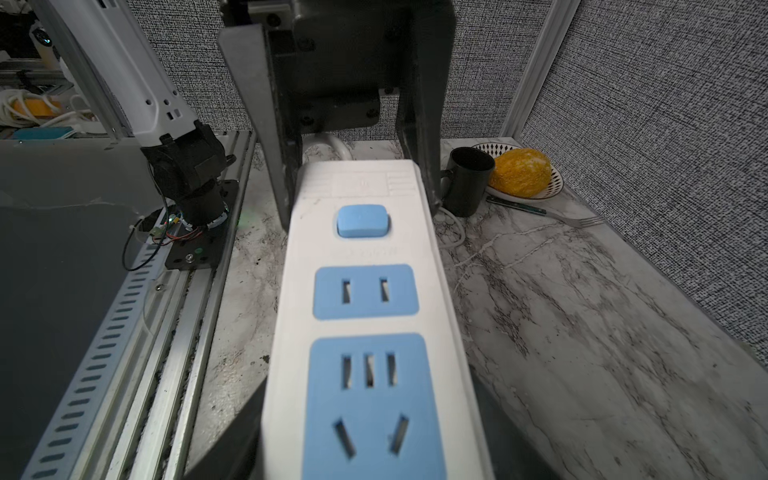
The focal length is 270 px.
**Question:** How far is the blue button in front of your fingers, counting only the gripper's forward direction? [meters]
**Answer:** 0.040 meters

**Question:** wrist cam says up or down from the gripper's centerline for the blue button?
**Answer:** up

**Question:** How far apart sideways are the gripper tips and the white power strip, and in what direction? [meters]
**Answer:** left 0.001 meters

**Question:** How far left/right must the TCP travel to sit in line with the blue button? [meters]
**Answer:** left 0.005 meters

